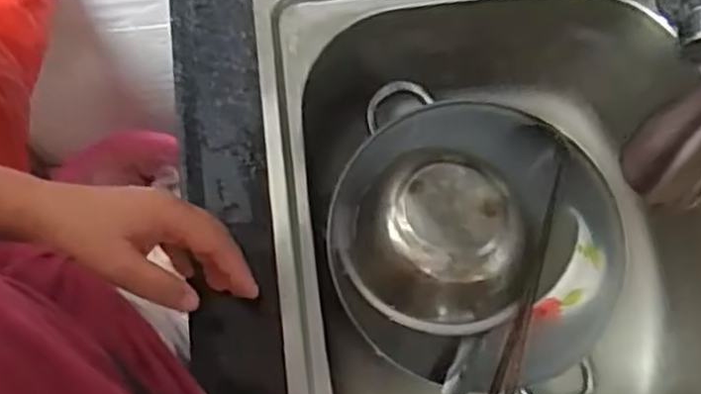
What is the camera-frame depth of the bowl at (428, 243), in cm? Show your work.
Edge pixels: (332, 243), (527, 243)
Physical span parallel to the image plane ≈ 17.3 cm
Span in the image = 527 - 332 = 195 px
Focal length ≈ 770 px
Distance = focal length * physical span / span in the image = 770 * 17.3 / 195 = 68.3 cm
